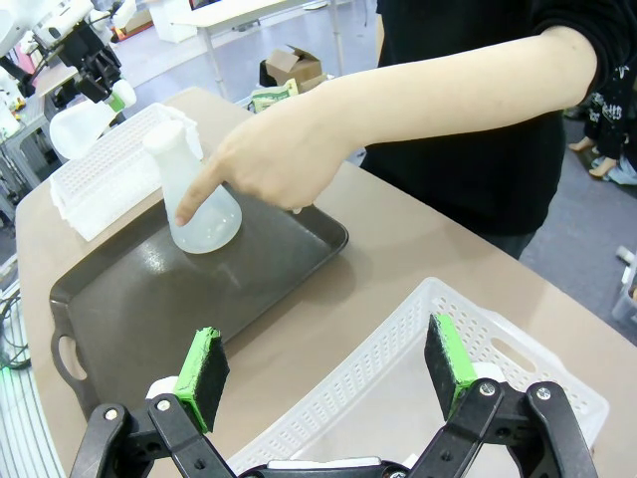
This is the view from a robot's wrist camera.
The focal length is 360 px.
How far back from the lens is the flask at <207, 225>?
446 mm.
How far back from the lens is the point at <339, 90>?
262 mm.
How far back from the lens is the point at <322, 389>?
275 mm.
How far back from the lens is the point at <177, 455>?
72 mm.
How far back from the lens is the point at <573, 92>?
268 mm.
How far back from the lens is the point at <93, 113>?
547 mm.
